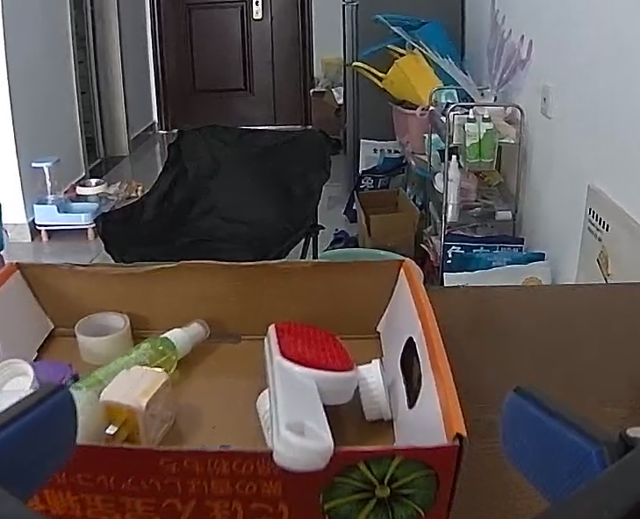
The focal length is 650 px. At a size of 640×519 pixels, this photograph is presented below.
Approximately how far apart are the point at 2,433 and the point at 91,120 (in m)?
3.857

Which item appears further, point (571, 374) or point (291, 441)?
point (571, 374)

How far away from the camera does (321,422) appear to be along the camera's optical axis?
1.002ft

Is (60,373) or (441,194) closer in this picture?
(60,373)

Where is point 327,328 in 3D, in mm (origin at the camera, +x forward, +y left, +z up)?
(526, -6, -56)

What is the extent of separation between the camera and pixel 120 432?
38.2cm

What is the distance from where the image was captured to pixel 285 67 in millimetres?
4594

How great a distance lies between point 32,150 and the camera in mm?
2794

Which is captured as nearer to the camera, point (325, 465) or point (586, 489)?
point (586, 489)

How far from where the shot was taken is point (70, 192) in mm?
2956

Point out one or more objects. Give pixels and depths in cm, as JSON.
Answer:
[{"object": "red-and-white brush", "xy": [308, 376], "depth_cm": 37.6}]

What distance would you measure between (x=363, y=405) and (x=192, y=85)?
14.989 feet

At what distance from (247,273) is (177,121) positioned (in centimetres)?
450.2

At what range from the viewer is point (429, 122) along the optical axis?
7.315 ft

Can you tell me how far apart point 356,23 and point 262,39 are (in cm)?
183.0

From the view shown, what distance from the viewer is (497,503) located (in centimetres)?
35.3

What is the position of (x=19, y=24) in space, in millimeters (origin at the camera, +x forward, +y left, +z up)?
(2574, 1341, 1052)

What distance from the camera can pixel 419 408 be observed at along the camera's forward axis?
1.241 feet
